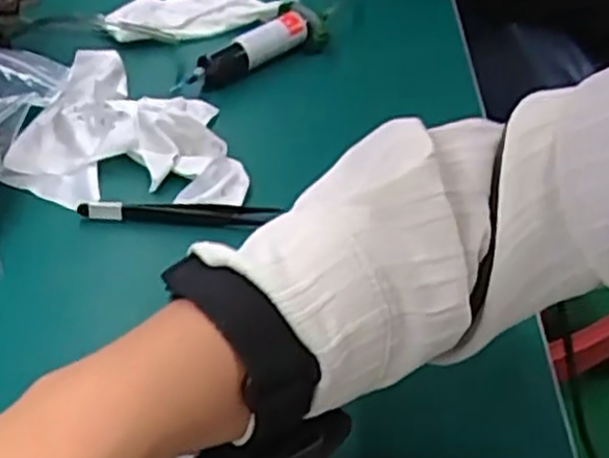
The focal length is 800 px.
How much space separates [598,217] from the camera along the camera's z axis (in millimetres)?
281

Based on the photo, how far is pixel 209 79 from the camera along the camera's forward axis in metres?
0.59

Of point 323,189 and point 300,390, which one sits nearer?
point 300,390

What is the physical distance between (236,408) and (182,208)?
21.6cm

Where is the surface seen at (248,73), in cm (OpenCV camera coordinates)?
(-4.3, -11.8, 60.7)

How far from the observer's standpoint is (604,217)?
0.917 ft

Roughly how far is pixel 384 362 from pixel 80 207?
0.807 ft

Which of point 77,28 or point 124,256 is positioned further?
point 77,28

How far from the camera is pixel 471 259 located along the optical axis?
291mm

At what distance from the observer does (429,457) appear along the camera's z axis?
13.55 inches

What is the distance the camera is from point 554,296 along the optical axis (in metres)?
0.30

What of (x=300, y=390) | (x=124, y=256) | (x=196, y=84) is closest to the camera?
(x=300, y=390)

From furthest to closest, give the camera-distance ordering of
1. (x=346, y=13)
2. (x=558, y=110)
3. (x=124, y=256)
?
(x=346, y=13), (x=124, y=256), (x=558, y=110)

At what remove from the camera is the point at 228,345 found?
0.844 ft

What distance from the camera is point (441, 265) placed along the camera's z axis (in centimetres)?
28.4

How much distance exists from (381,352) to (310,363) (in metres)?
0.03

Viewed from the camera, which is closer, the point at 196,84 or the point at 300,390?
the point at 300,390

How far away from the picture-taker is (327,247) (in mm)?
279

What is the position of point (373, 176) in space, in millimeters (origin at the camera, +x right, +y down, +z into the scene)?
(25, -19, 296)

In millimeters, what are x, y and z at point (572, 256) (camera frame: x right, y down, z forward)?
(95, 10, 294)

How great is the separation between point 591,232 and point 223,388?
0.14m

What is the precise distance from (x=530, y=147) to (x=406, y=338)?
0.272 ft

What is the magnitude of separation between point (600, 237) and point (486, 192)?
0.04 m
